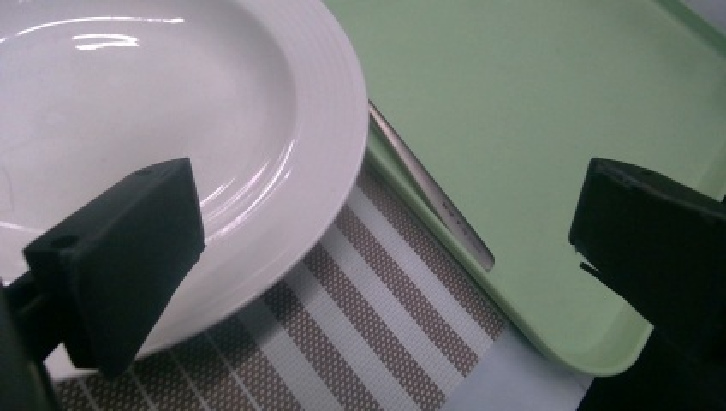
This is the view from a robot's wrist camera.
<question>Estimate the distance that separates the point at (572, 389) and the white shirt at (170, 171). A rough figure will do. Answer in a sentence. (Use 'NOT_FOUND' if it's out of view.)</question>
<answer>NOT_FOUND</answer>
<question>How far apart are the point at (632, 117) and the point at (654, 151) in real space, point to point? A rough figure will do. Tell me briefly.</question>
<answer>Looks like 29 mm.</answer>
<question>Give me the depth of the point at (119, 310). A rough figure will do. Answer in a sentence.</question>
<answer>I'd say 62 mm.</answer>
